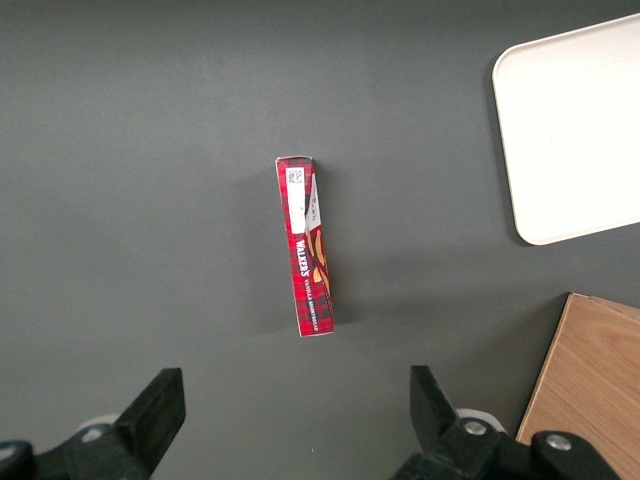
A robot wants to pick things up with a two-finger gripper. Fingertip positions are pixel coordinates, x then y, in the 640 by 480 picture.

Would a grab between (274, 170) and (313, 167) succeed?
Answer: No

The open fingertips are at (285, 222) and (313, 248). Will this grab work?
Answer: No

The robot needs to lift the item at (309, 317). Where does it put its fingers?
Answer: [[282, 248], [321, 244]]

